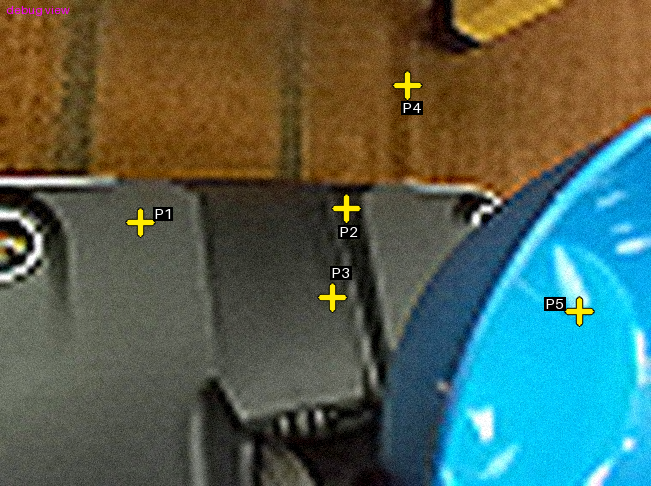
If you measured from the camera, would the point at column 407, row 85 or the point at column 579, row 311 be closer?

point at column 579, row 311

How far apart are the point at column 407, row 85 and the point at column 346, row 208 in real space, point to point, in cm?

53.5

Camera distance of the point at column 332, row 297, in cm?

68.0

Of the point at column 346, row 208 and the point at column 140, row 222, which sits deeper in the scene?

point at column 346, row 208

